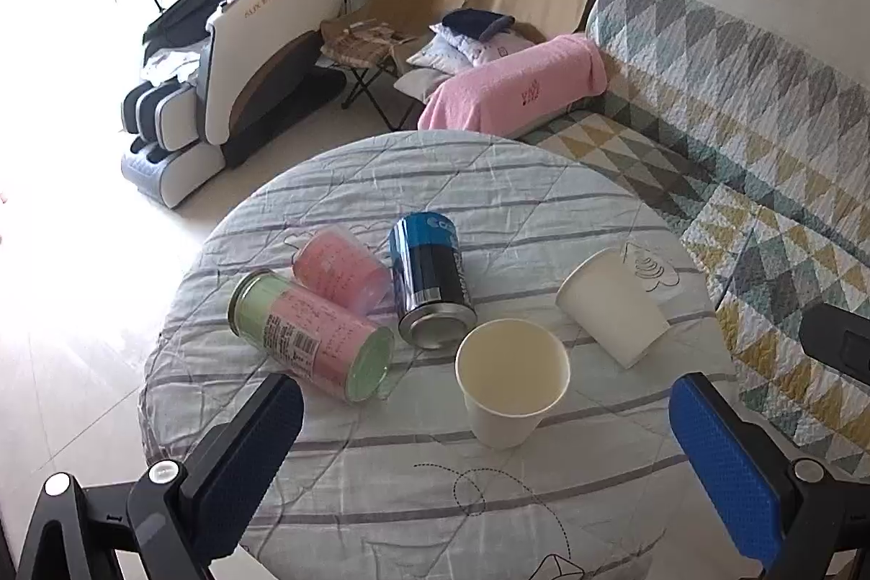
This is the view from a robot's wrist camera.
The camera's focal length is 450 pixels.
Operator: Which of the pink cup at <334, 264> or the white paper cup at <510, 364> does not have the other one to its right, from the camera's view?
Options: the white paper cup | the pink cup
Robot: the white paper cup
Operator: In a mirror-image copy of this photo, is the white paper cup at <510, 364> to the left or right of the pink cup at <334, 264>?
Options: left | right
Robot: left
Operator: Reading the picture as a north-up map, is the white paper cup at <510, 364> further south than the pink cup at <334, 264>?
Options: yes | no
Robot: yes
